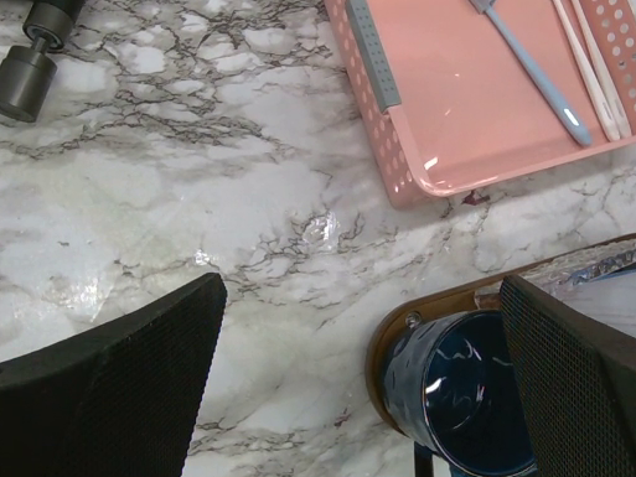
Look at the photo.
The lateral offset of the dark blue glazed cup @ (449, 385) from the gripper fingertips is 5.2 cm right.
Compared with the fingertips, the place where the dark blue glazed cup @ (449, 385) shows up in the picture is lower.
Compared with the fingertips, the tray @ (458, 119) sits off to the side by 7.1 cm right.
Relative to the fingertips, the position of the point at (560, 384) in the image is lower.
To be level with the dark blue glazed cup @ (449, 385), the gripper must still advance 4.8 cm.
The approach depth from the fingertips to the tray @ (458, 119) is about 25.6 cm.
